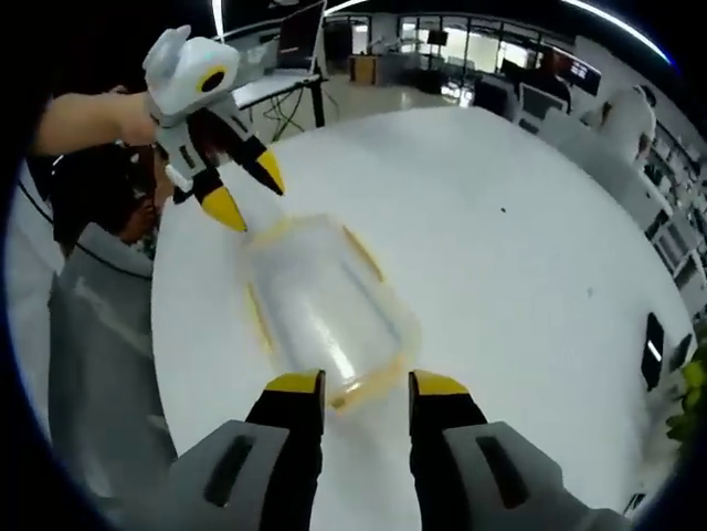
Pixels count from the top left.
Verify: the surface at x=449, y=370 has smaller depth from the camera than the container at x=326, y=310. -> yep
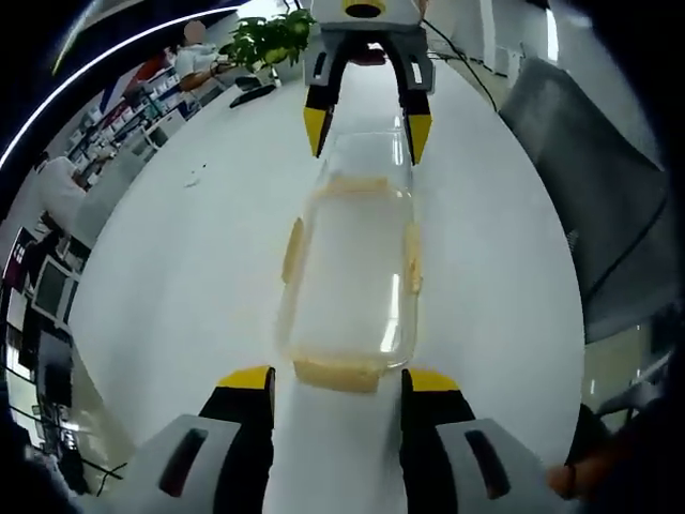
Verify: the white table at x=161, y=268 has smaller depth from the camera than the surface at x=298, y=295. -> nope
